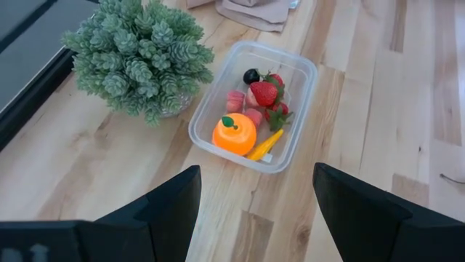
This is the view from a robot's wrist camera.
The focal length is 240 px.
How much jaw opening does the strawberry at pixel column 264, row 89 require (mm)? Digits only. 29
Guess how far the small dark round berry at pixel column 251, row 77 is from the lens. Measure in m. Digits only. 0.345
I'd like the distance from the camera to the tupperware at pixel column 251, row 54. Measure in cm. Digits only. 38.8
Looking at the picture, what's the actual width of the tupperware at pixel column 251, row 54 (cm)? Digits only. 12.5
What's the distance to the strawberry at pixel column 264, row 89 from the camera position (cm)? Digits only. 30.4
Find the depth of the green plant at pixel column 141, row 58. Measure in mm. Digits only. 231
